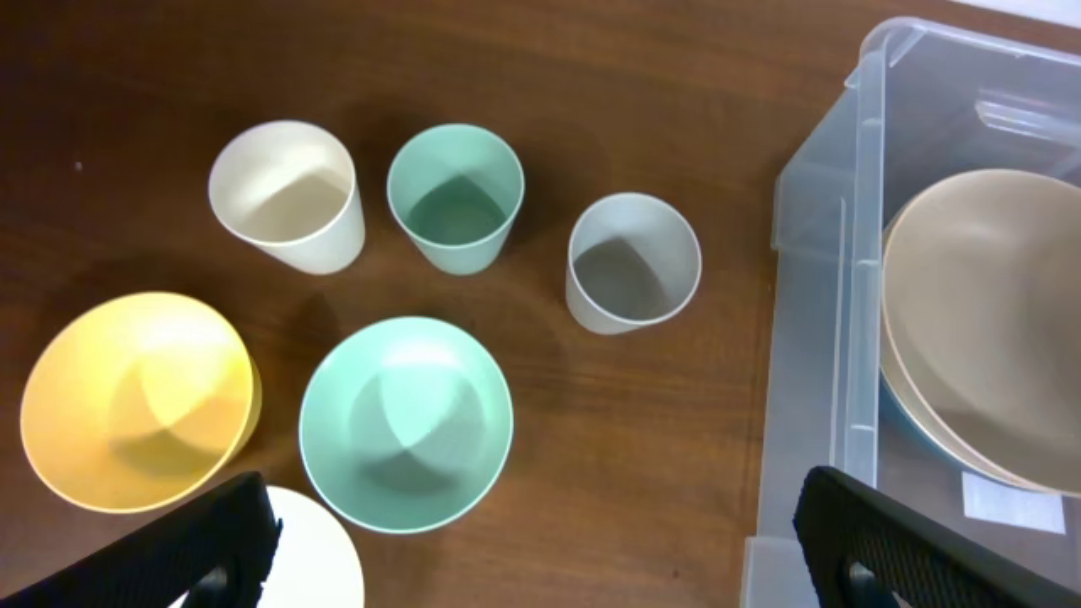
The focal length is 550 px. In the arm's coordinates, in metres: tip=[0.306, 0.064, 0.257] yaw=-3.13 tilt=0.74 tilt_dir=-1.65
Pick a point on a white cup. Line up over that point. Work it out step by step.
White cup: pixel (635, 254)
Spot straight below the gripper: (504, 474)
Error right in the image ≈ 0.085 m
Error up in the image ≈ 0.145 m
Image right, in the arm's axes = (cos(yaw), sin(yaw)) = (cos(-3.13), sin(-3.13)) = (-1.000, -0.012)
Image up, in the arm's axes = (-sin(yaw), cos(yaw)) = (0.012, -1.000)
Move = error right * image right + error up * image up = 0.085 * (-1.000, -0.012) + 0.145 * (0.012, -1.000) = (-0.083, -0.146) m
Goal = tip + move = (0.306, 0.064) + (-0.083, -0.146) = (0.223, -0.082) m
Length of the move = sqrt((-0.083)^2 + (-0.146)^2) = 0.168 m
Lined up to begin with (within 0.02 m)? 0.168 >= 0.02, so no
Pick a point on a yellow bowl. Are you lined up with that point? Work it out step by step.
Yellow bowl: pixel (141, 397)
Spot straight below the gripper: (504, 474)
Error right in the image ≈ -0.231 m
Error up in the image ≈ 0.043 m
Image right, in the arm's axes = (cos(yaw), sin(yaw)) = (cos(-3.13), sin(-3.13)) = (-1.000, -0.012)
Image up, in the arm's axes = (-sin(yaw), cos(yaw)) = (0.012, -1.000)
Move = error right * image right + error up * image up = -0.231 * (-1.000, -0.012) + 0.043 * (0.012, -1.000) = (0.232, -0.040) m
Goal = tip + move = (0.306, 0.064) + (0.232, -0.040) = (0.538, 0.024) m
Length of the move = sqrt(0.232^2 + (-0.040)^2) = 0.235 m
Lined up (within 0.02 m)? 0.235 >= 0.02, so no
